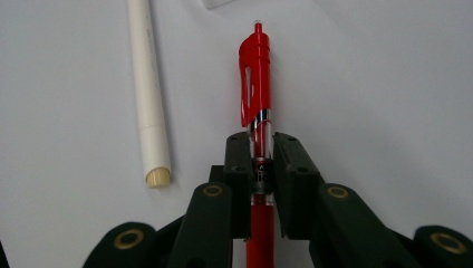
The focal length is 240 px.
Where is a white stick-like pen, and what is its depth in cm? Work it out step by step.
Location: (155, 150)
Opposite edges: (136, 94), (159, 92)
Size in pixels = sqrt((159 - 136)^2 + (94 - 92)^2) = 23 px
Real size: about 1.2 cm
Distance from the camera = focal length * real size / size in pixels = 240 * 1.2 / 23 = 12.5 cm
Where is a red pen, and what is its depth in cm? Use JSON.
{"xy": [254, 46], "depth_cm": 10.1}
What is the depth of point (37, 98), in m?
0.138
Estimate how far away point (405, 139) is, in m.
0.118
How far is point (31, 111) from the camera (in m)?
0.136
